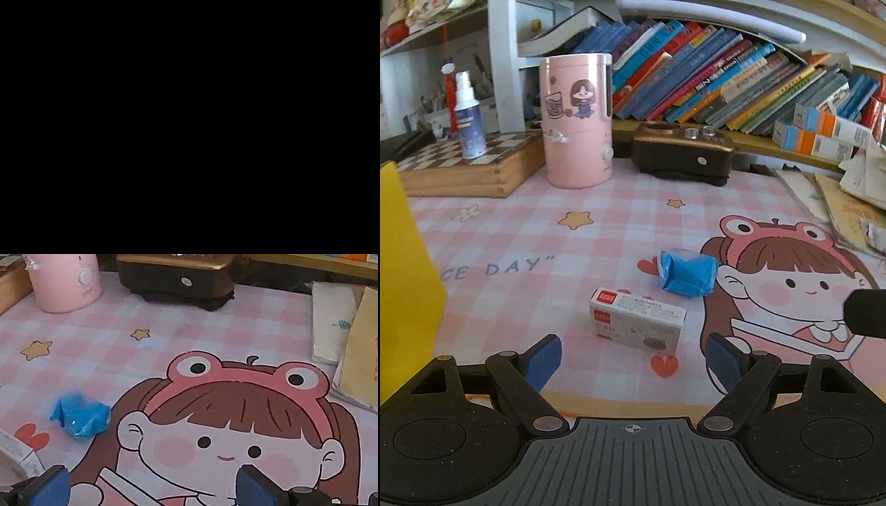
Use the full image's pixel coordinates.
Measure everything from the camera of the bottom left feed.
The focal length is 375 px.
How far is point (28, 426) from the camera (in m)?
0.30
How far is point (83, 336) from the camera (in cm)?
38.4
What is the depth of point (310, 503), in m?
0.08
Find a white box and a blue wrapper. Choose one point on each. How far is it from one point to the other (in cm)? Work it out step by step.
White box: pixel (9, 449), depth ≈ 23.8 cm
Blue wrapper: pixel (79, 418), depth ≈ 26.5 cm
Difference across the image ≈ 4.9 cm
Depth difference = 26.5 − 23.8 = 2.7 cm
Distance = √(difference across the image² + depth difference²) = √(4.9² + 2.7²) = 5.6 cm
